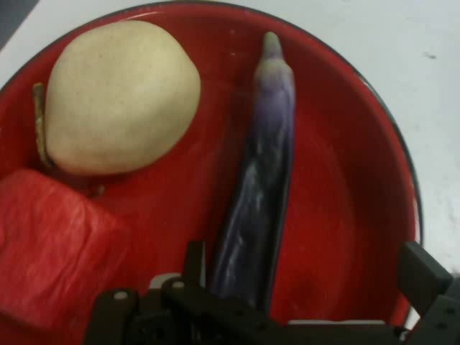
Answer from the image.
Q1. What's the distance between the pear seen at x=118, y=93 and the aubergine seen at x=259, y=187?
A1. 8.7 cm.

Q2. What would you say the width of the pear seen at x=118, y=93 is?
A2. 8.6 cm.

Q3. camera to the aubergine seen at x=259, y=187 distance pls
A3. 23.6 cm.

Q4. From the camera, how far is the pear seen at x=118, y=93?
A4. 21.0 cm.

